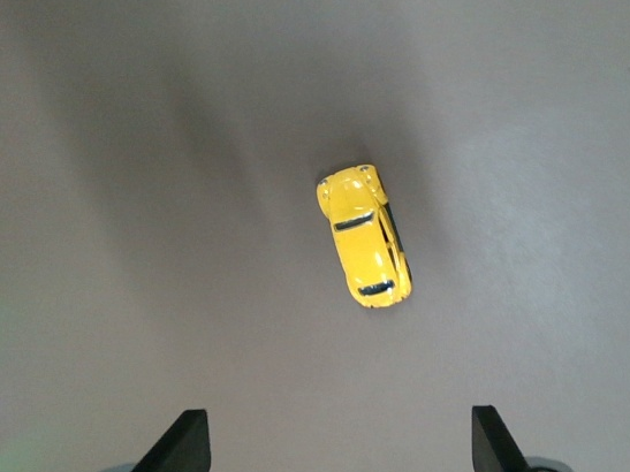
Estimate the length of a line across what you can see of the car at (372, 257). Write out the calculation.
Real size ≈ 10.1 cm
Endpoints: (342, 169), (390, 306)
Apparent size = √((390 − 342)² + (306 − 169)²) = 145 px
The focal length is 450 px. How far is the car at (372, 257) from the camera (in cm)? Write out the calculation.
Distance from the camera = focal length × real size ÷ apparent size = 450 × 10.1 ÷ 145 = 31.3 cm
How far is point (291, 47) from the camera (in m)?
0.32
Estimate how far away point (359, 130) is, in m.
0.33
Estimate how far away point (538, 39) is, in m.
0.29
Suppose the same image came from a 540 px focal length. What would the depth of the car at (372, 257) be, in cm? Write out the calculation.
Distance from the camera = focal length × real size ÷ apparent size = 540 × 10.1 ÷ 145 = 37.6 cm
